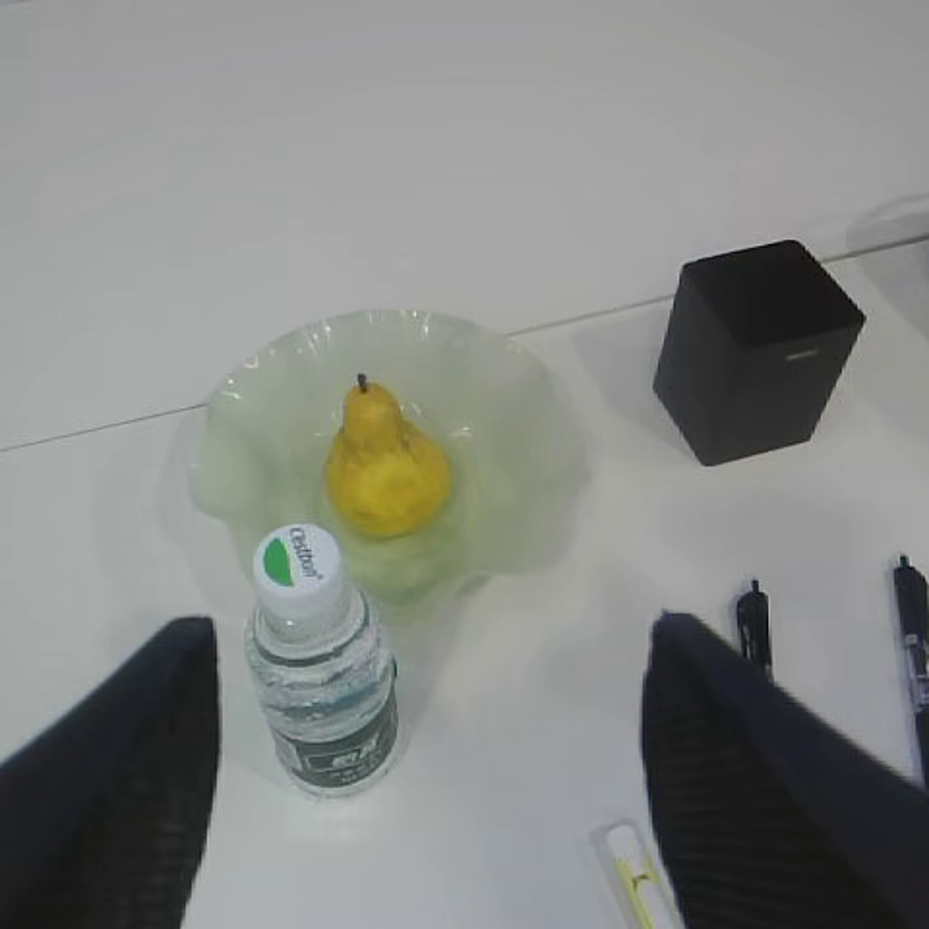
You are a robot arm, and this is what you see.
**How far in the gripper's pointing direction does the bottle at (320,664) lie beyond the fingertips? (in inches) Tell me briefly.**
Still 8.0 in.

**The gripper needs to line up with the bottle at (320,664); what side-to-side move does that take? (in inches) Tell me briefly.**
1.5 in left, approximately.

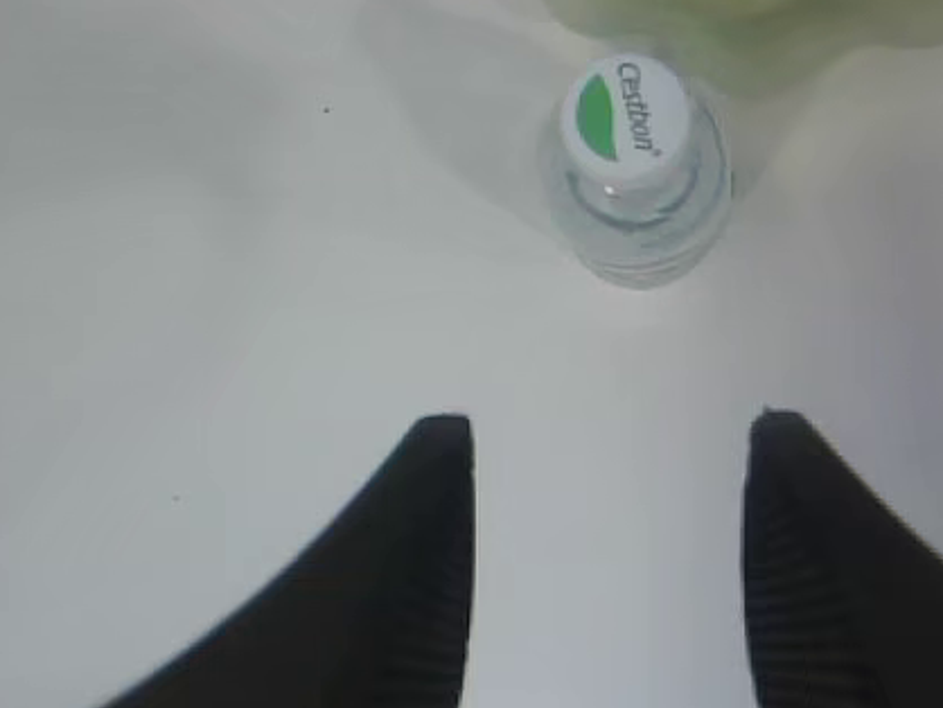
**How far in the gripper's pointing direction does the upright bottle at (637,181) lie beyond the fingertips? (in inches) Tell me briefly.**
Still 5.7 in.

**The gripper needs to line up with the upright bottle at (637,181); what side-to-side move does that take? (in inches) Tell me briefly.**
0.3 in right, approximately.

